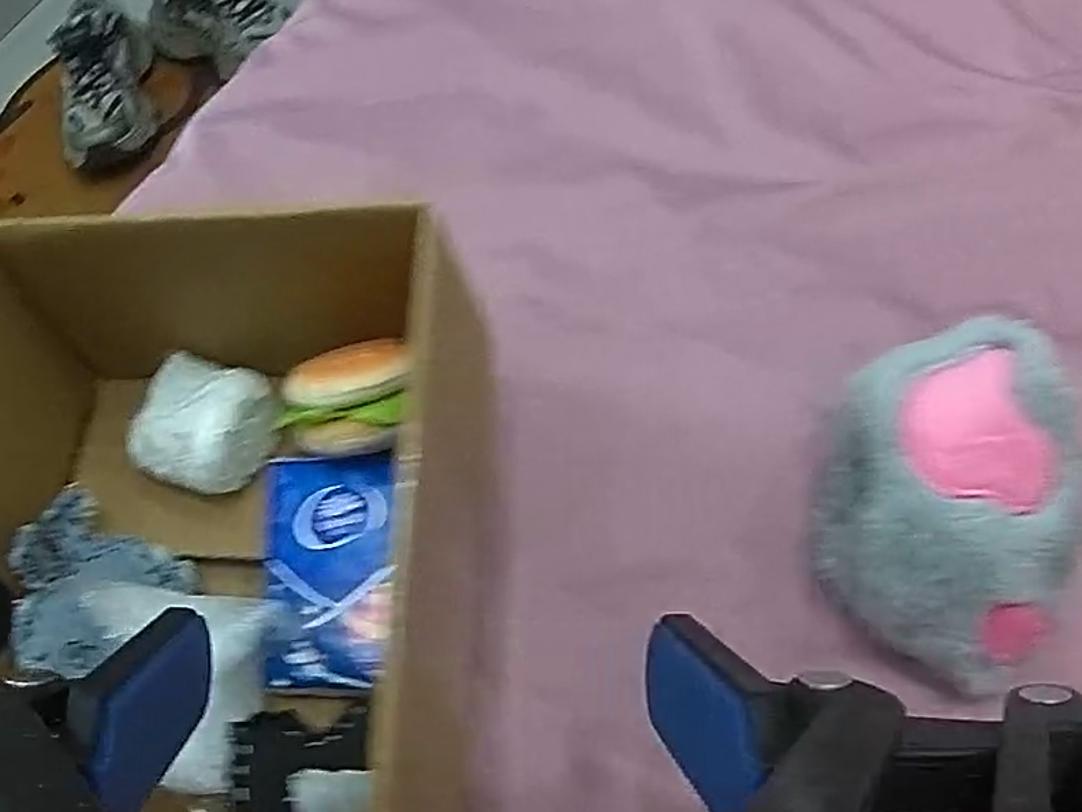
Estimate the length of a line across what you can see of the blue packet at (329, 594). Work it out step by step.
Physical span ≈ 7.0 cm
Edges: (329, 458), (329, 691)
Span in the image = 691 - 458 = 233 px
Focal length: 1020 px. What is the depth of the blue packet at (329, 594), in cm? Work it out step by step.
Distance = focal length · physical span / span in the image = 1020 · 7.0 / 233 = 30.6 cm
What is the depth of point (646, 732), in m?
0.280
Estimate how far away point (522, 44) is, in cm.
42.9
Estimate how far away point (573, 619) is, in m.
0.303
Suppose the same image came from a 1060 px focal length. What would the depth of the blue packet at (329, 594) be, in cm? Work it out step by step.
Distance = focal length · physical span / span in the image = 1060 · 7.0 / 233 = 31.8 cm
